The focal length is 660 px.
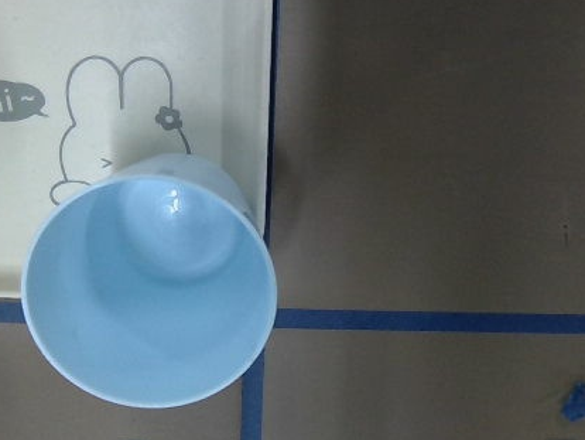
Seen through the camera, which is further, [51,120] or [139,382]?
[51,120]

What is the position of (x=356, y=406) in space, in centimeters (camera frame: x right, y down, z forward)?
(3.1, 9.0, 31.5)

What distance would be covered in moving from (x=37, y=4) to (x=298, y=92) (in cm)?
10.6

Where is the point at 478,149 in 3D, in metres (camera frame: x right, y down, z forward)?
(0.080, -0.030, 0.280)

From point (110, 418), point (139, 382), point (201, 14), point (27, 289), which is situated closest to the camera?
point (27, 289)

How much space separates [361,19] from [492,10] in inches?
2.10

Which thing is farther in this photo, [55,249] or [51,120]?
[51,120]

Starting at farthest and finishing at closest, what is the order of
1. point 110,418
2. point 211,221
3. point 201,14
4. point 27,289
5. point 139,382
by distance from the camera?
1. point 110,418
2. point 211,221
3. point 201,14
4. point 139,382
5. point 27,289

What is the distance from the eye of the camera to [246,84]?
264 mm

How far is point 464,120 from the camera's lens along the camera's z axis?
0.276 meters

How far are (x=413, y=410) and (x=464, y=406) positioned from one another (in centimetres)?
2.5

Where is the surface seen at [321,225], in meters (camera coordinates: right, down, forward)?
(0.013, 0.002, 0.287)

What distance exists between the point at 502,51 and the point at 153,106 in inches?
5.69

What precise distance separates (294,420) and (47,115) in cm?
17.8

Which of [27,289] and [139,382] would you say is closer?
[27,289]

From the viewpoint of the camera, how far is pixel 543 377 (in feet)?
1.037

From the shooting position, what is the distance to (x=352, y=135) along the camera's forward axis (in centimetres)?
27.6

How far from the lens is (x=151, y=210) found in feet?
0.905

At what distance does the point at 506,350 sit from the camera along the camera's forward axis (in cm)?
31.1

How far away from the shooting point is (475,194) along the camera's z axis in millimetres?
286

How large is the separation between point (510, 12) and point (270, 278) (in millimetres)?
153

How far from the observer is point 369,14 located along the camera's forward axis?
0.261 metres

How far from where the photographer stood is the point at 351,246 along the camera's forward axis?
291 mm
